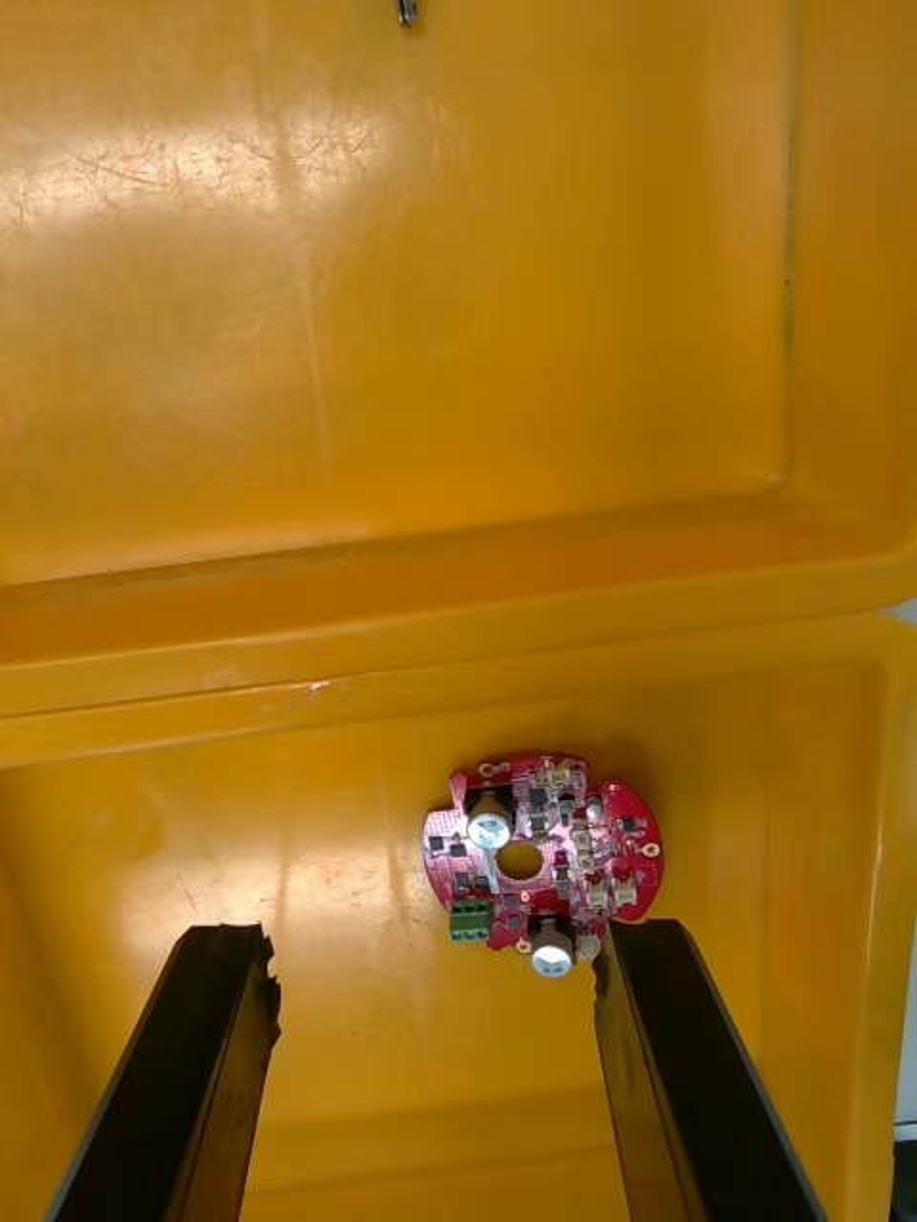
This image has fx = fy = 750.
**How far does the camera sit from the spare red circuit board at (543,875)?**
Approximately 29.1 cm.

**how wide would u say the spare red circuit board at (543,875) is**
Approximately 9.2 cm.

